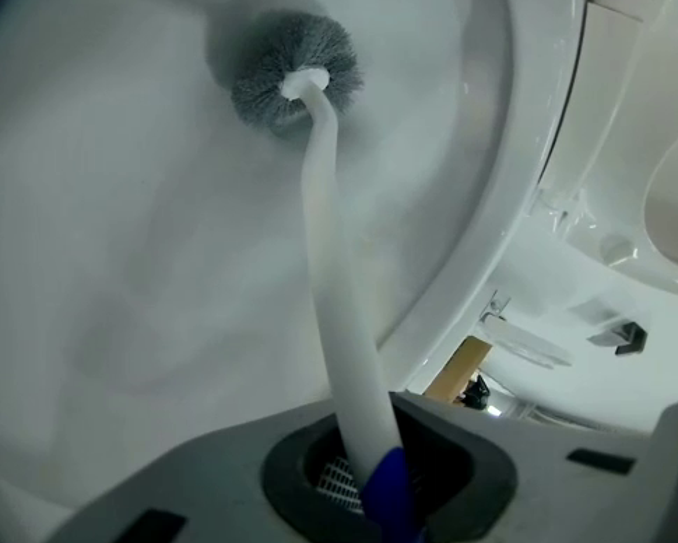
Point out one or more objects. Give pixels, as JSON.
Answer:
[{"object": "shaft", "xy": [343, 318]}]

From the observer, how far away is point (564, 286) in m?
0.606

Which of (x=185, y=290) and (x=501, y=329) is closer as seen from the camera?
(x=185, y=290)

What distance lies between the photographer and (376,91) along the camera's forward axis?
7.50 inches

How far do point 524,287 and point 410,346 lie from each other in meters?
1.128

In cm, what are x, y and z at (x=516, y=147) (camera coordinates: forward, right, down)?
(13.3, 15.1, -11.5)

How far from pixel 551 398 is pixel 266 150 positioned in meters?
3.537

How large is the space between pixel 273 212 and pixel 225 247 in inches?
2.30

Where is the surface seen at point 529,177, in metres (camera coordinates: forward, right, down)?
(0.138, 0.170, -0.092)

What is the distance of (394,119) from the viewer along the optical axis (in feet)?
0.680

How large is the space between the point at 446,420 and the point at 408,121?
0.886 feet

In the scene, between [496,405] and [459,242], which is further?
[496,405]

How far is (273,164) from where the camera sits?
0.715ft

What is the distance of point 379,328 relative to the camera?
19.8cm

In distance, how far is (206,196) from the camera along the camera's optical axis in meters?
0.185

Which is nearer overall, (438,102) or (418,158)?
(438,102)

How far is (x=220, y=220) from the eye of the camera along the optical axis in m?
0.195

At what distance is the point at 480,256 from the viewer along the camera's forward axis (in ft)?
0.601
